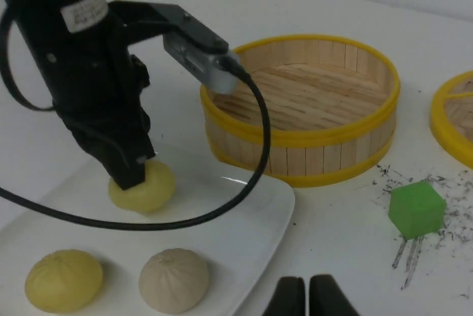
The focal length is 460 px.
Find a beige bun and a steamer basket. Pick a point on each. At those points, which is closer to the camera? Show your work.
Beige bun: at (174, 280), depth ≈ 34.9 cm
Steamer basket: at (306, 101), depth ≈ 55.0 cm
Compare the depths: 34.9 < 55.0
Answer: beige bun
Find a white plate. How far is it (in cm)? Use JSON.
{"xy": [236, 224], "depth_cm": 43.6}
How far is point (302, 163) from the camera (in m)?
0.455
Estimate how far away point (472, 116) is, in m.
0.512
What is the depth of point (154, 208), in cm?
42.1
